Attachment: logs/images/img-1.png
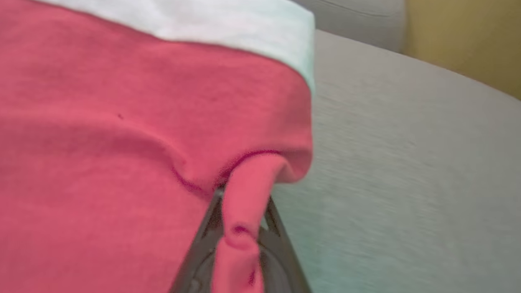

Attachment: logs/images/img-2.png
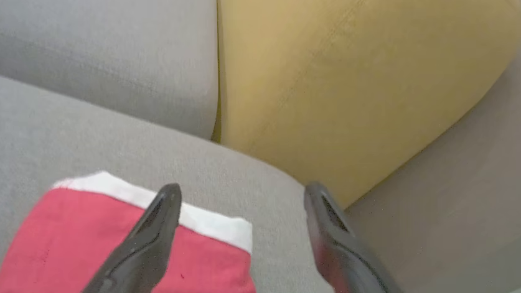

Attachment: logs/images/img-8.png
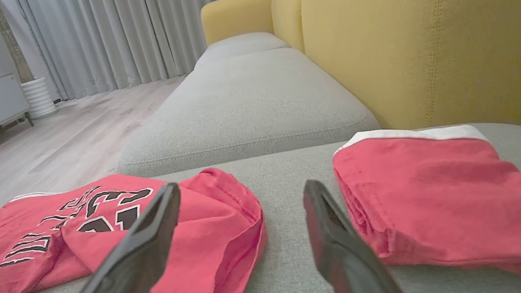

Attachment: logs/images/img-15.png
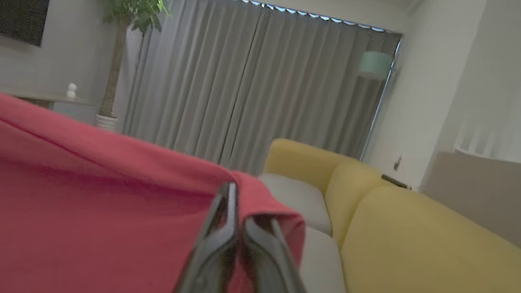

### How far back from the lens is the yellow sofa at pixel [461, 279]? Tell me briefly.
0.556 m from the camera.

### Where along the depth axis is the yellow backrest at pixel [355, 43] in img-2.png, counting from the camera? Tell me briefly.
Somewhere near 0.400 m.

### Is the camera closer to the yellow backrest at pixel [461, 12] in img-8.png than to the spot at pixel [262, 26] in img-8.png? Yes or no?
Yes

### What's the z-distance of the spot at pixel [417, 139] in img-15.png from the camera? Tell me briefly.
The spot at pixel [417, 139] in img-15.png sits about 1.908 m away.

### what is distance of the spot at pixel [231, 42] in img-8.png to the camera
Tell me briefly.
It's roughly 2.196 m from the lens.

